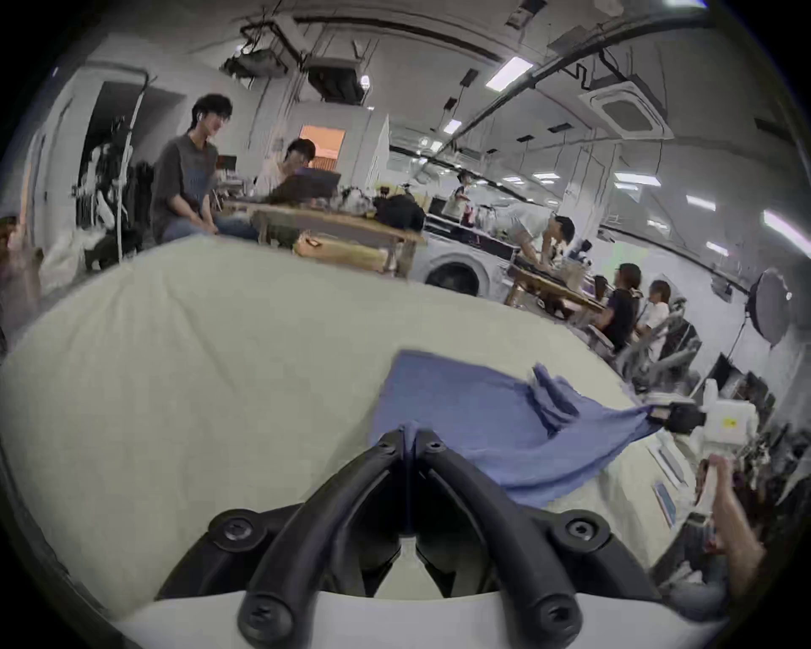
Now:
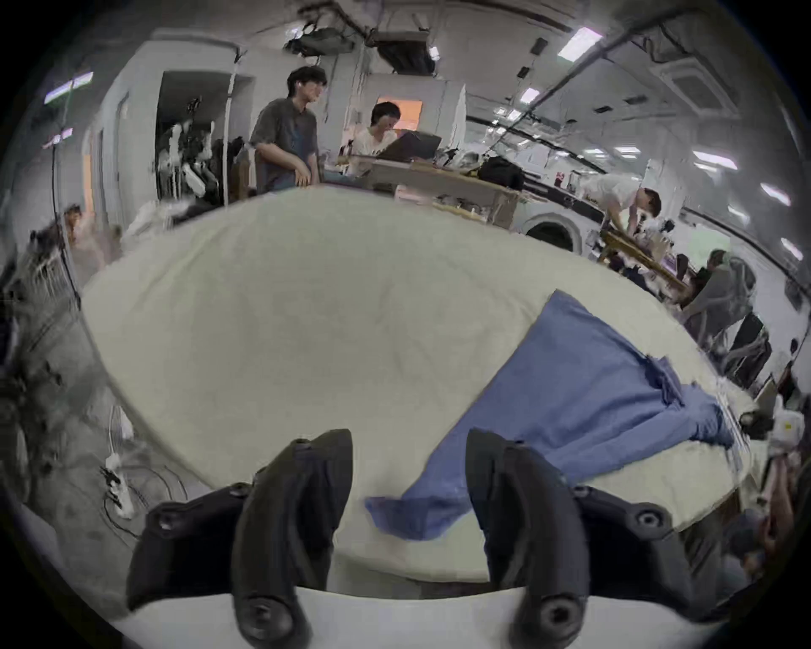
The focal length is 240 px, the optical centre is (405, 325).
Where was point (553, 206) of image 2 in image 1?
[457, 246]
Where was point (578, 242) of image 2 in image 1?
[484, 281]
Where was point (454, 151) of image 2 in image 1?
[349, 191]
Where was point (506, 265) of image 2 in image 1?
[375, 350]
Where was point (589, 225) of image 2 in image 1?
[496, 262]
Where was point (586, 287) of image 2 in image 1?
[485, 352]
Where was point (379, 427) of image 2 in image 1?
out of view
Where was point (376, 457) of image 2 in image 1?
out of view
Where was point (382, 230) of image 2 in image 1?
[230, 315]
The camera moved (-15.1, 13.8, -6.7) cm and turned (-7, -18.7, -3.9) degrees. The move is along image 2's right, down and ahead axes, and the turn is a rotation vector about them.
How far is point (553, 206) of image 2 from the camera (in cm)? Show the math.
Same point in image 1: (457, 246)
Lens distortion: too large to triangulate
Depth by eye ≈ 110.7 cm
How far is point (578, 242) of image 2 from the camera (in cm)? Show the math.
Same point in image 1: (484, 281)
Lens distortion: too large to triangulate
Depth by eye ≈ 118.6 cm
